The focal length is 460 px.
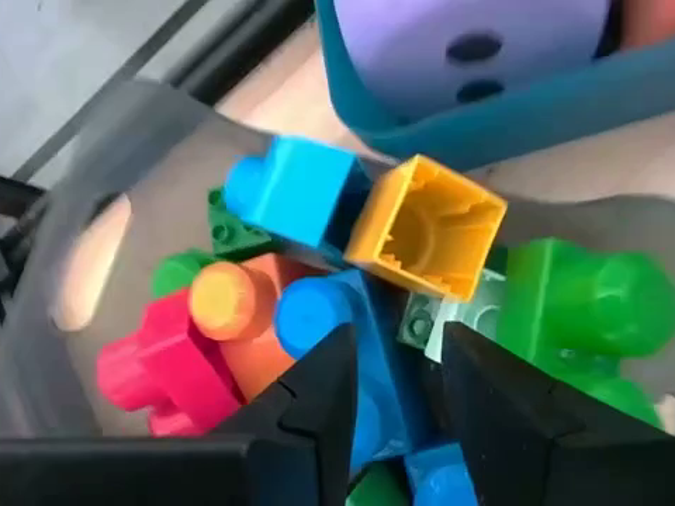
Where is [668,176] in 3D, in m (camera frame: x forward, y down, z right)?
(0.164, -0.028, 0.123)

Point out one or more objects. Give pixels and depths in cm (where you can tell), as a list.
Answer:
- yellow brick [428, 228]: 14.5 cm
- blue brick [371, 368]: 13.3 cm
- clear grey bin [113, 184]

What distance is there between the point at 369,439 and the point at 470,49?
11.9 centimetres

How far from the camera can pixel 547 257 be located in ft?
0.386

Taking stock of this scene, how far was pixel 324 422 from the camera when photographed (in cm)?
6.2

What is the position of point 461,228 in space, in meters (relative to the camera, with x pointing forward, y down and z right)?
(0.135, -0.007, 0.037)

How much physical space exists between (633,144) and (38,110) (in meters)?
1.927

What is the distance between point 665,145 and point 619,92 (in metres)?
0.053

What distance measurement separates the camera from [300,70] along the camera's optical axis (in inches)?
9.02

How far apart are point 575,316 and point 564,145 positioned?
98mm

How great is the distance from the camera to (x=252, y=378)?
0.154m

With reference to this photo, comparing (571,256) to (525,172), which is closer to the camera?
(571,256)

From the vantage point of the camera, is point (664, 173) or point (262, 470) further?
point (664, 173)

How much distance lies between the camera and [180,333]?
0.488 feet

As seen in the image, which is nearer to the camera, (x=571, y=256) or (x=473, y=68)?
(x=571, y=256)

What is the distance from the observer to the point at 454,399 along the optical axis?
95 mm

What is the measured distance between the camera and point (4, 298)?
253 millimetres

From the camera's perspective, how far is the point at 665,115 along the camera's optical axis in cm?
16.8
